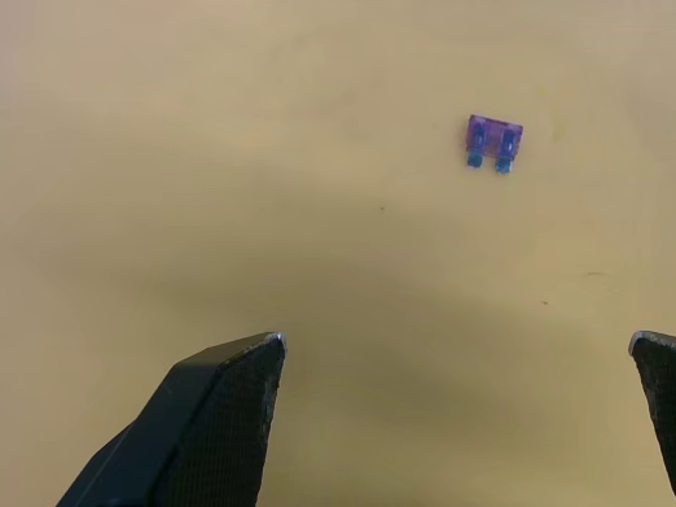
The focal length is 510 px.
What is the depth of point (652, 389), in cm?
9.5
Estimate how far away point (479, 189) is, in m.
0.17
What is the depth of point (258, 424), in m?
0.09
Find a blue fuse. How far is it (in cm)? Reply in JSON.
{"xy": [496, 139], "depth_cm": 16.8}
